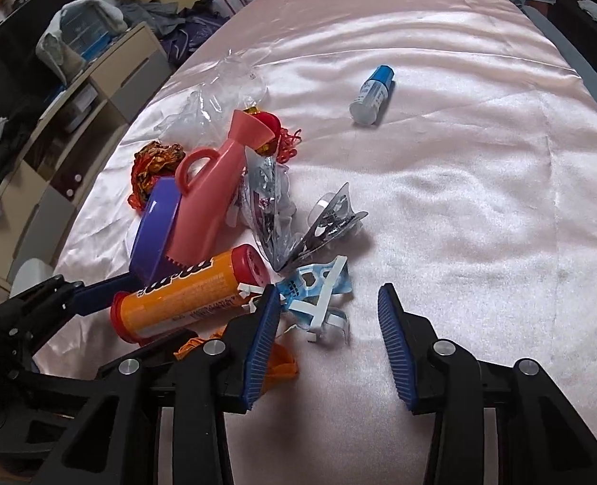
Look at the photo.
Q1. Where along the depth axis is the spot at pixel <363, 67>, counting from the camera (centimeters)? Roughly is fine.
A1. 21

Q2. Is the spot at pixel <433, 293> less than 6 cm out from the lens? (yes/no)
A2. no

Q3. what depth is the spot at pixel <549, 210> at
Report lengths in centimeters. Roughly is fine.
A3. 11

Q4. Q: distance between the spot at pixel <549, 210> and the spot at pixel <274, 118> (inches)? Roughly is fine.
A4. 7

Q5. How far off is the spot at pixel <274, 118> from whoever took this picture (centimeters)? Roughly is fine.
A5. 18

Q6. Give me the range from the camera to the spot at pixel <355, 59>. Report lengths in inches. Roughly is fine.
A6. 9

